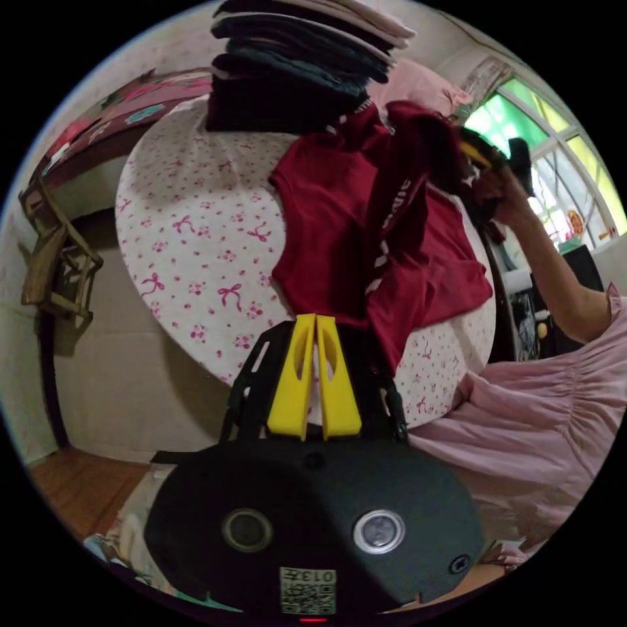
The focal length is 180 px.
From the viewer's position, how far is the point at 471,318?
0.39 metres

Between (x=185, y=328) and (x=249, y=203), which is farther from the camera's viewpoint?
(x=249, y=203)

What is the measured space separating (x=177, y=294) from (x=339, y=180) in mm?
329

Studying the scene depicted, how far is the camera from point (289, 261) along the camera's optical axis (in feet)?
0.72

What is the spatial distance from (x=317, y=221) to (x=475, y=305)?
47.8 centimetres

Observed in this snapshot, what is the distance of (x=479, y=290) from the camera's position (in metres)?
0.41

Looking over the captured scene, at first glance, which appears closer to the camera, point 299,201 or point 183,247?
point 183,247

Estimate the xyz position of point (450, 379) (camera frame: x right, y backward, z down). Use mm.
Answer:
(278, -307, 126)

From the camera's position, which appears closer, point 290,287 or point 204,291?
point 204,291

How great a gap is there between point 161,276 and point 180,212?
0.09m

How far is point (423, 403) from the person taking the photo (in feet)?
0.87

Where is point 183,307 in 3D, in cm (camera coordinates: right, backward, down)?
(-14.0, -16.4, -1.1)

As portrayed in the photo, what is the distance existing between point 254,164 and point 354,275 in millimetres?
256

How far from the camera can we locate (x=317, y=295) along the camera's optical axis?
0.737 ft

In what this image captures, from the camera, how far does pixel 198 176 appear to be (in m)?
0.19

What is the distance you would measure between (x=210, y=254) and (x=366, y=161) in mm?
422

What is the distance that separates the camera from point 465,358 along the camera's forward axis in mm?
347

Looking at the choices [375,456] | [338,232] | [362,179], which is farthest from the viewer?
[362,179]

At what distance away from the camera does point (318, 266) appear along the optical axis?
0.766 ft

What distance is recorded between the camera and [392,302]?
218 millimetres

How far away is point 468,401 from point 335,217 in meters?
0.46

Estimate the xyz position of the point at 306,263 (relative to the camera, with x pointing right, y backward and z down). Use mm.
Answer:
(-12, -228, -69)

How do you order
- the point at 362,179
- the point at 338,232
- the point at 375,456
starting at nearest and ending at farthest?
the point at 375,456 < the point at 338,232 < the point at 362,179
